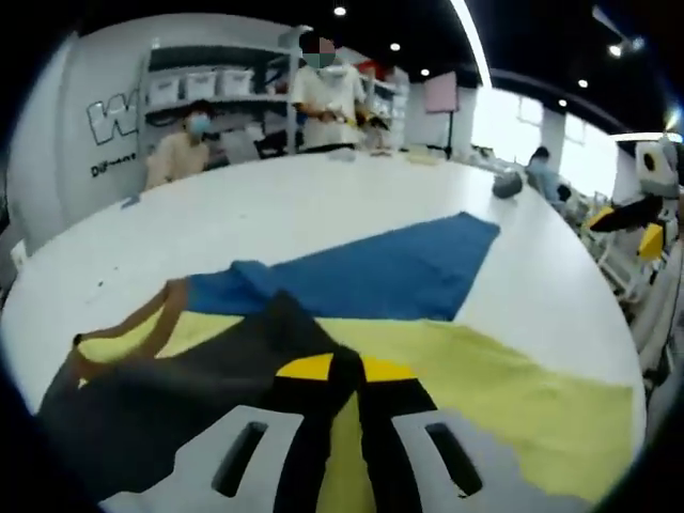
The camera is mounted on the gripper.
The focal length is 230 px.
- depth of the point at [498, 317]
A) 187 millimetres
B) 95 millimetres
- A)
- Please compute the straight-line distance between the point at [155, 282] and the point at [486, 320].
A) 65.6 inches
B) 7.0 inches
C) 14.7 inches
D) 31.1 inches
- C)
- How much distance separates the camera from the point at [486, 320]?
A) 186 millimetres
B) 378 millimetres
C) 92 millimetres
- A)
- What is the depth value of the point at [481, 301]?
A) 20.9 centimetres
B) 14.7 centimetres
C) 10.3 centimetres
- A)
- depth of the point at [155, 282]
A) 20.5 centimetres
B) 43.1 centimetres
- A)
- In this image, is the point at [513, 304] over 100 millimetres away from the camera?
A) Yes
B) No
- A)
